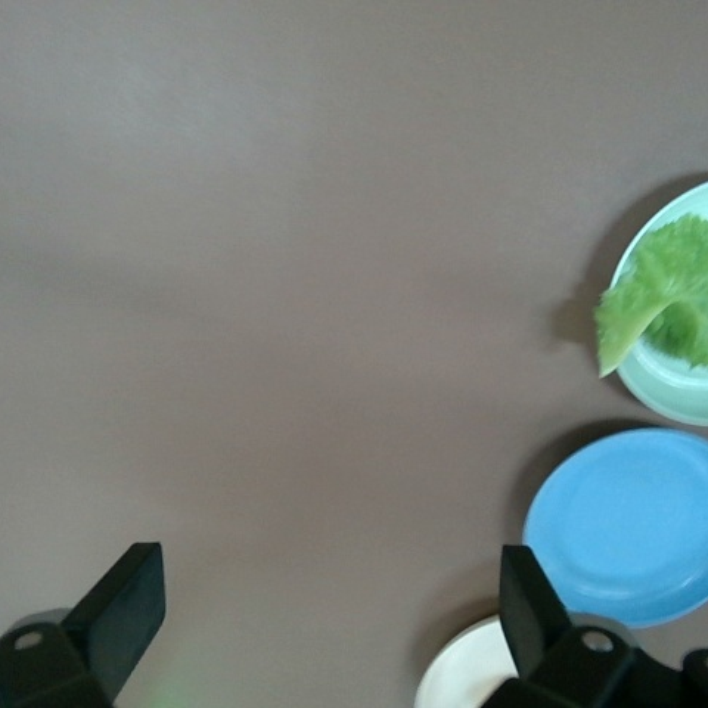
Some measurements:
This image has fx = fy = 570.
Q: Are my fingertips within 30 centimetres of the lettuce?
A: No.
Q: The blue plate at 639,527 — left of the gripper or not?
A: No.
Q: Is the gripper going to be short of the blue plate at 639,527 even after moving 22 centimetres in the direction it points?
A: Yes.
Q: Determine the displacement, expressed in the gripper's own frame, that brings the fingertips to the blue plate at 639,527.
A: 25.9 centimetres to the right, then 12.2 centimetres down, then 34.7 centimetres forward.
